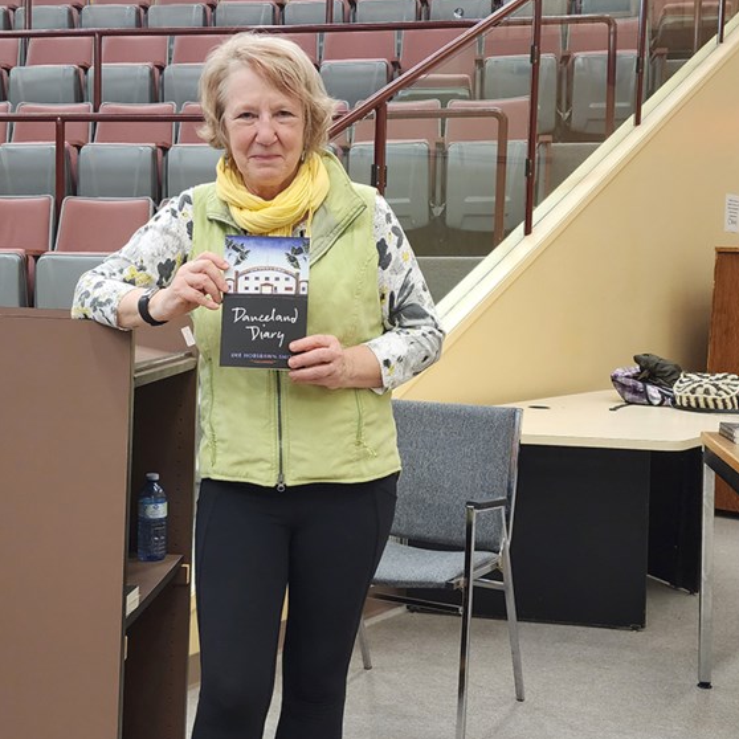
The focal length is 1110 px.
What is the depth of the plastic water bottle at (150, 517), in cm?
193.4
